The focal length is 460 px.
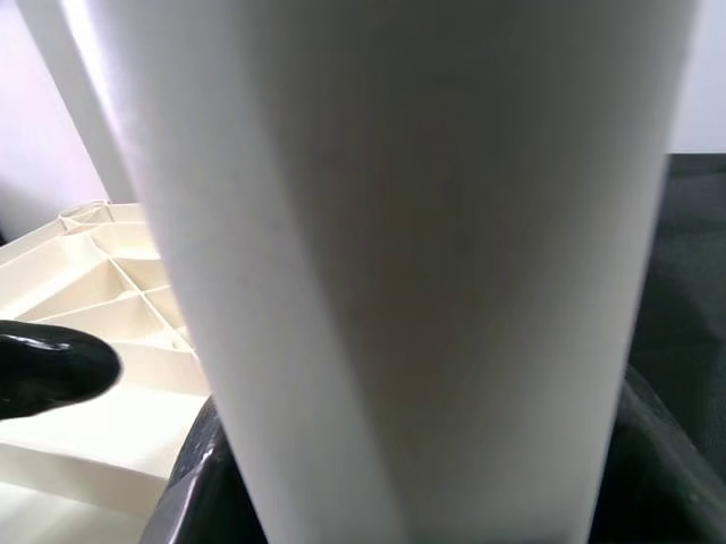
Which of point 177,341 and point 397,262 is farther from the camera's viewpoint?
point 177,341

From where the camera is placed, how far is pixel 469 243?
0.04 meters

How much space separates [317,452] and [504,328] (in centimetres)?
2.7

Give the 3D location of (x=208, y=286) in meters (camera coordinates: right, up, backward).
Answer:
(-0.017, -0.002, -0.050)

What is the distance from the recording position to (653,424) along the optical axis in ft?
0.20

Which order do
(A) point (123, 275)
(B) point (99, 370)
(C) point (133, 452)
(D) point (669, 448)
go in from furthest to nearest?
(A) point (123, 275) → (C) point (133, 452) → (B) point (99, 370) → (D) point (669, 448)

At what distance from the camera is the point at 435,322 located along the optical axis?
0.05 metres

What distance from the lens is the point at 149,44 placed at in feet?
0.13

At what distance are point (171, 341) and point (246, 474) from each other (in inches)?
9.38

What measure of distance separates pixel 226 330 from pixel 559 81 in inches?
1.65

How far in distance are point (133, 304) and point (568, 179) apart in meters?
0.32

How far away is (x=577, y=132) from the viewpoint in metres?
0.04

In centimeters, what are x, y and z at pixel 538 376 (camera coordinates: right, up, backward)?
(2.0, -1.2, -5.2)

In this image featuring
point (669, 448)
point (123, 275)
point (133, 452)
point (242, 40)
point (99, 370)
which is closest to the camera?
point (242, 40)

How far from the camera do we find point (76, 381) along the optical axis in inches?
4.48

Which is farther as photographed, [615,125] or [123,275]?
[123,275]

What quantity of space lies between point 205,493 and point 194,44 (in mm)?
52

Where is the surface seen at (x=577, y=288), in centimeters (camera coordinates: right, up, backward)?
(2.3, -0.2, -4.9)

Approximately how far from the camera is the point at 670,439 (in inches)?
2.38

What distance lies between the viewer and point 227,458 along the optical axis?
0.06 m

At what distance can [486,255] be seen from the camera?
0.04 meters

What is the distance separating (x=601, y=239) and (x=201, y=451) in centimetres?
5.6

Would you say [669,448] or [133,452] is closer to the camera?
[669,448]
